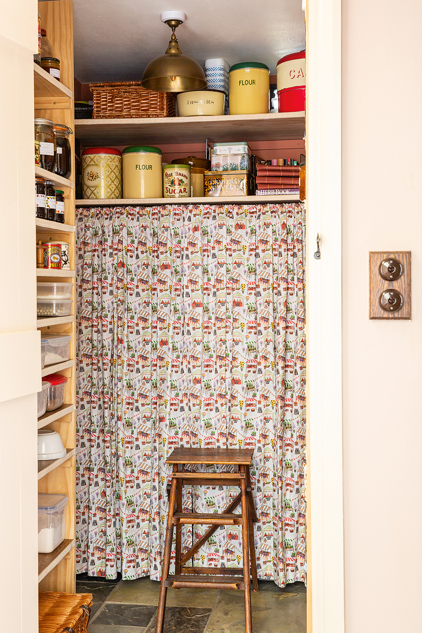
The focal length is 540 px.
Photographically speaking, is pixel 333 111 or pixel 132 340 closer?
pixel 333 111

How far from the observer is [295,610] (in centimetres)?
271

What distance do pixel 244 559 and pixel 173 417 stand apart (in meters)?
0.82

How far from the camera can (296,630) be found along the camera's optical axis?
2.53 meters

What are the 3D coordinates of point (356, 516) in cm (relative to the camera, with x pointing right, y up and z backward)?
(28, -39, -105)

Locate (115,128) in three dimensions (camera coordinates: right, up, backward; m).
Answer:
(-0.51, 1.01, -2.91)

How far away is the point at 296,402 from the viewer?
9.43 feet

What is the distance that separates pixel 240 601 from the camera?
2799mm

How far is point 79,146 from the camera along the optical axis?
315cm

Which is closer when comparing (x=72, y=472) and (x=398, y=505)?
(x=398, y=505)

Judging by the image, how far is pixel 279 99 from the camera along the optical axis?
2.77 m

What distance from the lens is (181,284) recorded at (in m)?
2.94

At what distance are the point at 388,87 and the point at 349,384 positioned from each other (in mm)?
576

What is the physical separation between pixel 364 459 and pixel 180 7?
2.18 meters

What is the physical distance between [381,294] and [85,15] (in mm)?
2162

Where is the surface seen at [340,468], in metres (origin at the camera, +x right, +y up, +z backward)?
(0.25, -0.29, -1.05)

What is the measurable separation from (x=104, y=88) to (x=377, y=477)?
8.38 ft

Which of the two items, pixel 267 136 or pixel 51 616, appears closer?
pixel 51 616

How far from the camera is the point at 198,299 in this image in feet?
9.61

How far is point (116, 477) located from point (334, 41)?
2.53m

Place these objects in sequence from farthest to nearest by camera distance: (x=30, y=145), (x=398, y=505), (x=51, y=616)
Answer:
(x=51, y=616) → (x=30, y=145) → (x=398, y=505)

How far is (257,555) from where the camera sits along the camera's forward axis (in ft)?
9.64

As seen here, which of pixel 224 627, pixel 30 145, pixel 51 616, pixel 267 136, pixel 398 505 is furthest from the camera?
pixel 267 136
